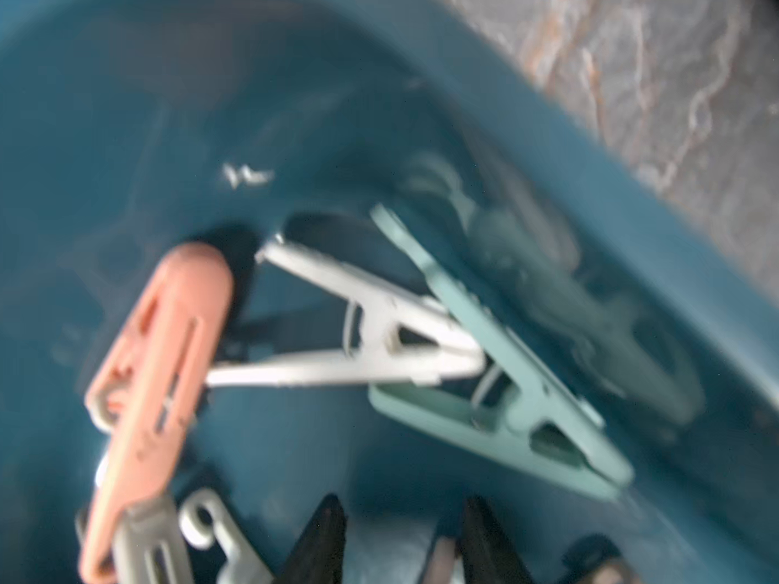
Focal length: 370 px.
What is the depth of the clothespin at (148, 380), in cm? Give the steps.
Physical span ≈ 7.7 cm
Endpoints: (79, 567), (200, 243)
Span in the image = √((200 - 79)² + (567 - 243)²) = 346 px
Depth = focal length · physical span / span in the image = 370 · 7.7 / 346 = 8.2 cm
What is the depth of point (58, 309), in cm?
7.5
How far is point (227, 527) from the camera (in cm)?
10.5
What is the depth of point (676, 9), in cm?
8.6
